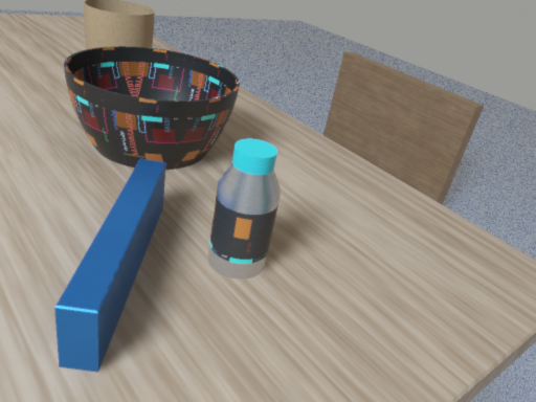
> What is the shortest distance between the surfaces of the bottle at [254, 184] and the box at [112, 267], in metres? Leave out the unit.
0.047
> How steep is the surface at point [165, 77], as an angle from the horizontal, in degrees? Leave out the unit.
76
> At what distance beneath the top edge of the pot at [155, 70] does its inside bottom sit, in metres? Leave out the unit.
0.079
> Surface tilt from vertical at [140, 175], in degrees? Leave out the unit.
90
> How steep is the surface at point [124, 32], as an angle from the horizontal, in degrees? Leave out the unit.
89
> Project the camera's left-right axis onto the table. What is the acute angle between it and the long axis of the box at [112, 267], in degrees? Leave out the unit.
89
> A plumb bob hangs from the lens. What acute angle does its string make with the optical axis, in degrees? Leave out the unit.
60
